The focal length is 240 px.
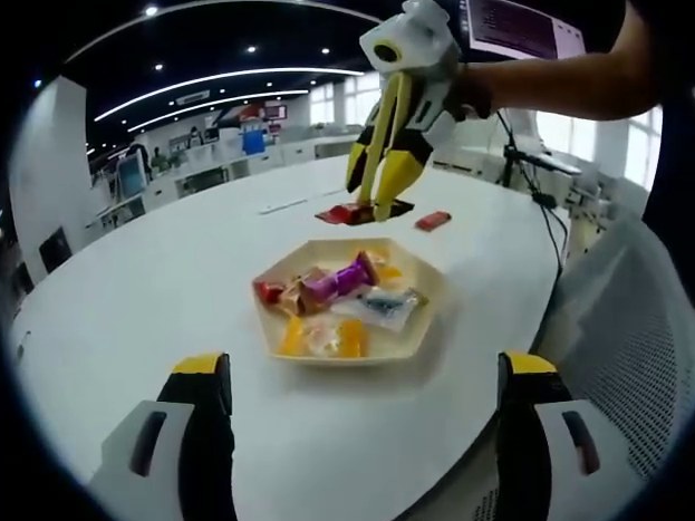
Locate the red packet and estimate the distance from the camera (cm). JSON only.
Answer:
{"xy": [345, 213], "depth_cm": 19.2}

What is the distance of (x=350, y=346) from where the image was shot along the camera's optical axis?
0.652ft

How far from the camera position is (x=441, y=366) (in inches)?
7.54

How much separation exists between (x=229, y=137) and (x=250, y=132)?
9.82 inches

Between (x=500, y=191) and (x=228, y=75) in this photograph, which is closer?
(x=500, y=191)

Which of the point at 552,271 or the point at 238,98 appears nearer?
the point at 552,271

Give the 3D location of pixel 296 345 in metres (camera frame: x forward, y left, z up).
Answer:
(0.201, 0.047, -0.077)

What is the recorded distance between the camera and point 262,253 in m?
0.39

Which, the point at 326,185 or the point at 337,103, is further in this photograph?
the point at 337,103

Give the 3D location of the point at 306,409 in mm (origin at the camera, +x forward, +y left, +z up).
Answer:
(165, 36, -124)

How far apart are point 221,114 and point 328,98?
3135 millimetres

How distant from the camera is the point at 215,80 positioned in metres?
3.77

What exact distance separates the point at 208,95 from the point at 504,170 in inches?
266.03

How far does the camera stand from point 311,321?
0.758 feet

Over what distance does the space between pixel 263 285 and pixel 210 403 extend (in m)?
0.21

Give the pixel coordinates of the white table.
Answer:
[131,291]

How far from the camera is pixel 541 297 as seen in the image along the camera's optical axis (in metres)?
0.24

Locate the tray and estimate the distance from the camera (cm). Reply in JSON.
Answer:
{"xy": [391, 344], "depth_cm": 21.0}

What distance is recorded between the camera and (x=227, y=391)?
83mm

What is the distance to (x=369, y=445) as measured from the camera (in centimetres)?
13.6
